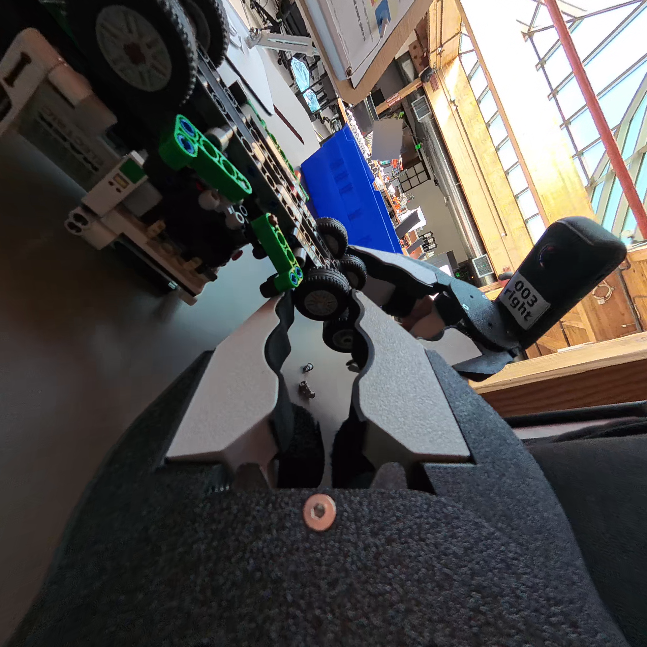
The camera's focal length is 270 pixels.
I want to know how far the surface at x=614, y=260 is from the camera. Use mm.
Approx. 160 mm
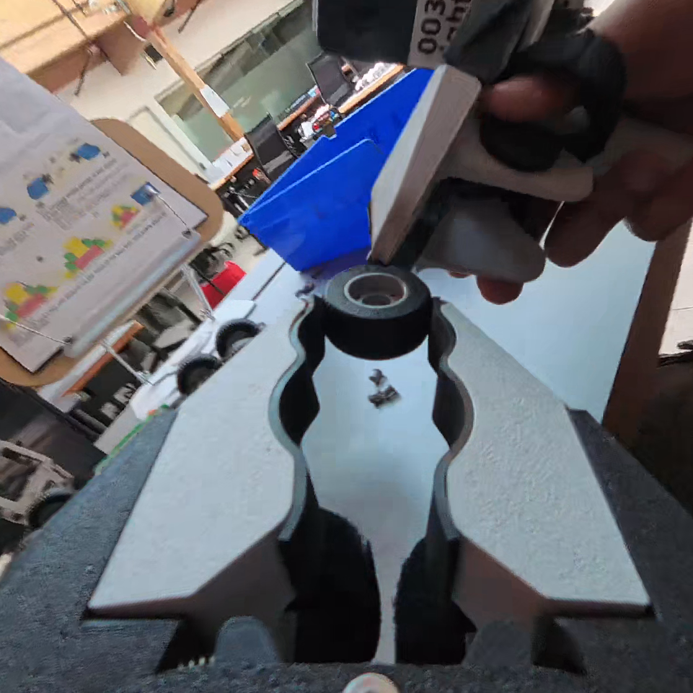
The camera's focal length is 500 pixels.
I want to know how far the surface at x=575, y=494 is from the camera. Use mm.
Approx. 75 mm
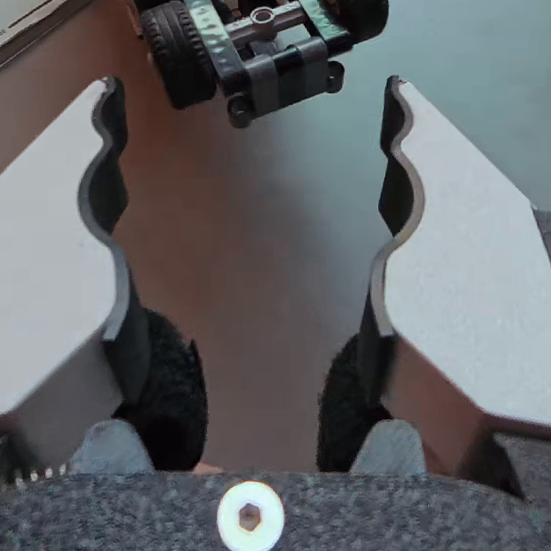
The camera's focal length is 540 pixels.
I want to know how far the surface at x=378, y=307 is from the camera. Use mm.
Approx. 79 mm
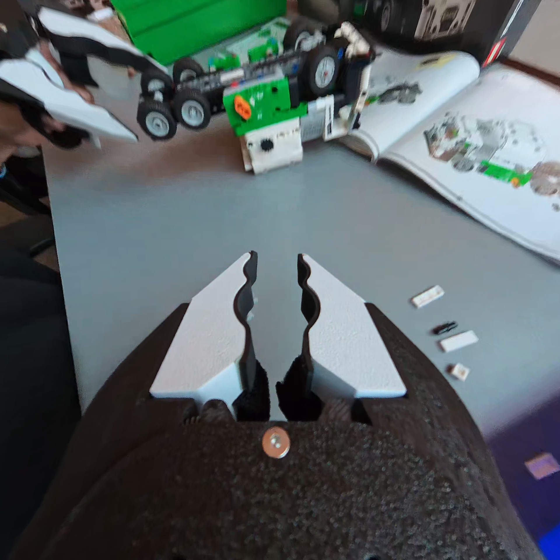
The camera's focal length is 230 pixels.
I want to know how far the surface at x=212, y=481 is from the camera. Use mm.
Approx. 44 mm
